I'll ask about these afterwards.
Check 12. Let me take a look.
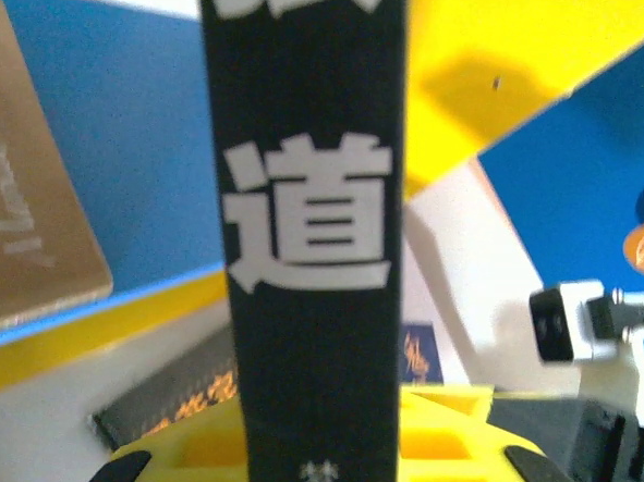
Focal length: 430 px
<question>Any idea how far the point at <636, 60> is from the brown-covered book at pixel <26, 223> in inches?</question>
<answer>24.7 inches</answer>
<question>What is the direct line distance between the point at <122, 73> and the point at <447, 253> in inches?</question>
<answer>21.5 inches</answer>
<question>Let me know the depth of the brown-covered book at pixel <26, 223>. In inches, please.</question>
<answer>7.1 inches</answer>
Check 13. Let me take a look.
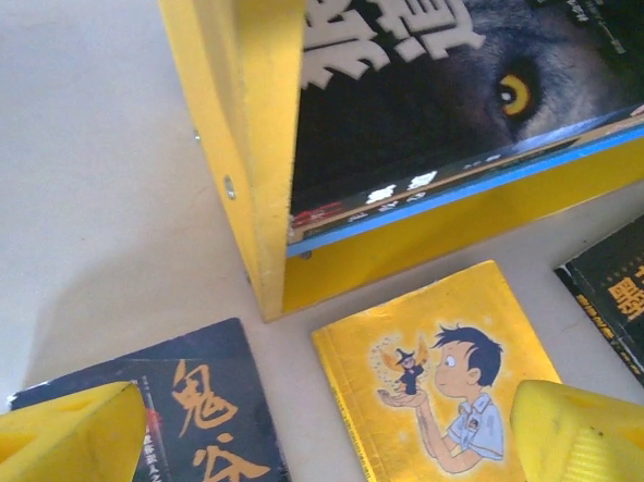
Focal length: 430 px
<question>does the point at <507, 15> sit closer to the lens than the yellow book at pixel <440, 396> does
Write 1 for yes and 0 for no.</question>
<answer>1</answer>
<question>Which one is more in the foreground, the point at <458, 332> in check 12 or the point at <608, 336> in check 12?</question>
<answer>The point at <608, 336> in check 12</answer>
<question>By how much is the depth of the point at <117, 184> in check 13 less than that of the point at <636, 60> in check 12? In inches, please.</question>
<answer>6.8 inches</answer>
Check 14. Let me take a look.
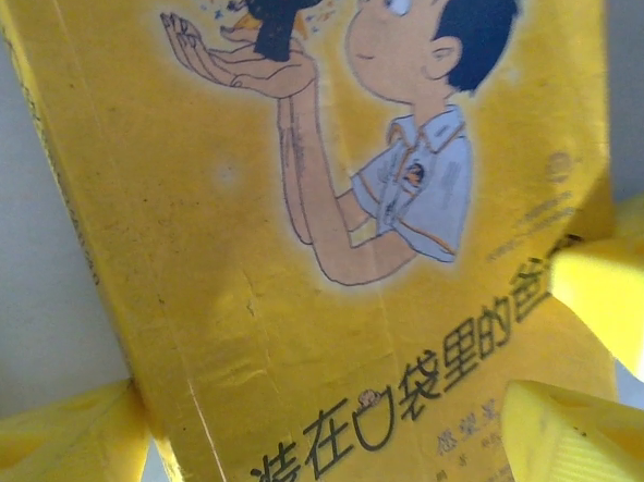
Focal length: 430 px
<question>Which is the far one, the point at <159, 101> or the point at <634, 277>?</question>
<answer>The point at <634, 277></answer>
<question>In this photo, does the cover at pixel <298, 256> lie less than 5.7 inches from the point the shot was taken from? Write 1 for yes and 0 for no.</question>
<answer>1</answer>
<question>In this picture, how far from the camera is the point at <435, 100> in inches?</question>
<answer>4.2 inches</answer>
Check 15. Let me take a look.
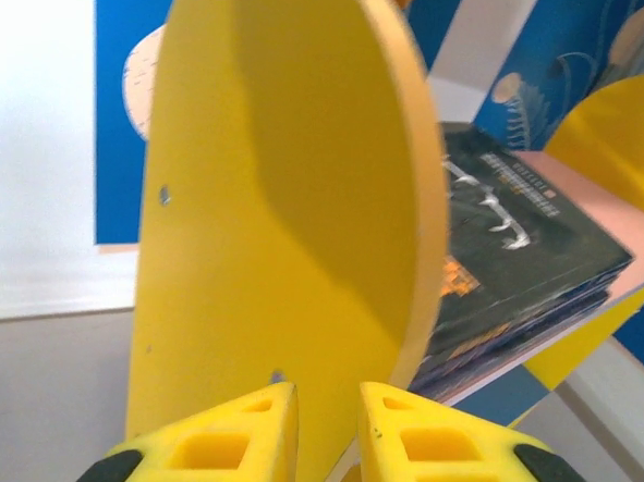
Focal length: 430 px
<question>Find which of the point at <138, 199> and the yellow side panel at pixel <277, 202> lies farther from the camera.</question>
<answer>The point at <138, 199></answer>
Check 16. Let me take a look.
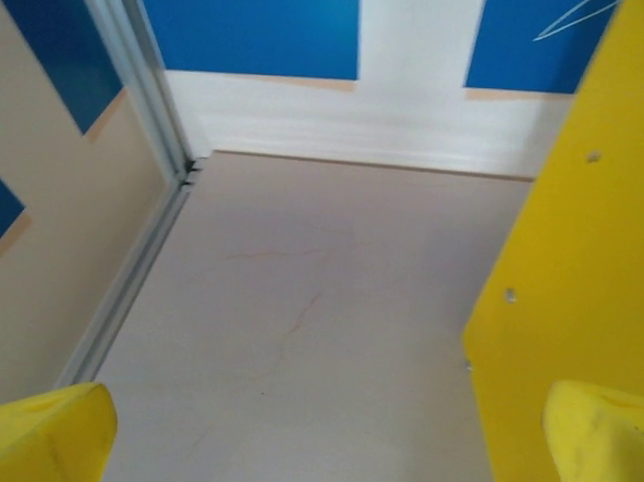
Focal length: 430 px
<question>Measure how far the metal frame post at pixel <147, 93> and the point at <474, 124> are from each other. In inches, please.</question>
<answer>16.3 inches</answer>
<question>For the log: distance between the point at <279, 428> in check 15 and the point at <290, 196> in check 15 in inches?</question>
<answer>3.3 inches</answer>
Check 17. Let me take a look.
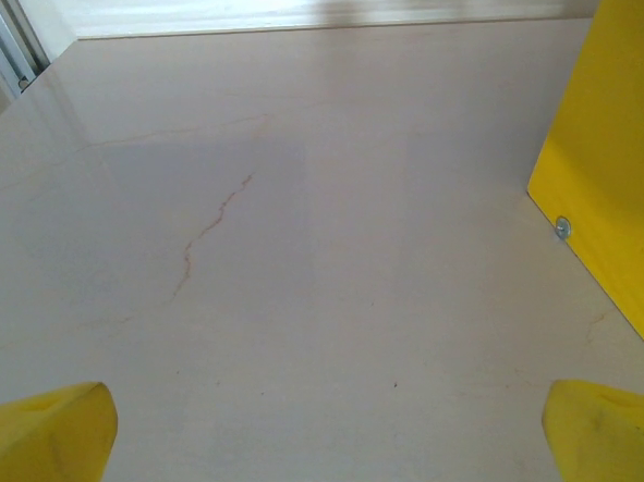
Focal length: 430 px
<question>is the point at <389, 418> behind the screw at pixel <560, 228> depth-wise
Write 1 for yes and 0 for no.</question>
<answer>0</answer>
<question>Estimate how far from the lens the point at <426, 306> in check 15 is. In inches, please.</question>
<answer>4.3 inches</answer>
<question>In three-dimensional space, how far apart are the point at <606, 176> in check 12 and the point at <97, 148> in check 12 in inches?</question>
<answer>22.2 inches</answer>
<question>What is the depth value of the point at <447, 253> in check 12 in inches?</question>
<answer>26.9 inches</answer>
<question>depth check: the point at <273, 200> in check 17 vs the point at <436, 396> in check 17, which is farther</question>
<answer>The point at <273, 200> in check 17</answer>
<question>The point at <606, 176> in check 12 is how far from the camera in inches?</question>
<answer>20.9 inches</answer>
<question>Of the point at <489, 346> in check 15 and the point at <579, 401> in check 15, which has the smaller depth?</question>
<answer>The point at <489, 346> in check 15</answer>
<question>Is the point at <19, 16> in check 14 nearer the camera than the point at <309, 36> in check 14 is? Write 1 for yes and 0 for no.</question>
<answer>1</answer>
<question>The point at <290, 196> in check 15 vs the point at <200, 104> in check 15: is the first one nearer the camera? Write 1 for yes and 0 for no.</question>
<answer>1</answer>
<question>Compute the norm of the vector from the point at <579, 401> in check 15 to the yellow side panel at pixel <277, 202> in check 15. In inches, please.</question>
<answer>35.3 inches</answer>
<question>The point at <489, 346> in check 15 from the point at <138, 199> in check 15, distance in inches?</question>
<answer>19.4 inches</answer>
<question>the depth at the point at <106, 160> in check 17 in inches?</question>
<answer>11.0 inches</answer>
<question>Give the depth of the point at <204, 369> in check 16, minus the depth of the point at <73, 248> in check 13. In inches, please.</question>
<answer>4.8 inches</answer>
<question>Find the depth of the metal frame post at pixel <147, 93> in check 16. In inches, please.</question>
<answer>21.3 inches</answer>
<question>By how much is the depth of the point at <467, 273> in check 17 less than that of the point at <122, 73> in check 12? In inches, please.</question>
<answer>2.4 inches</answer>
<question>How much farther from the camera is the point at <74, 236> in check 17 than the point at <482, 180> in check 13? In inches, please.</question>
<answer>1.6 inches</answer>
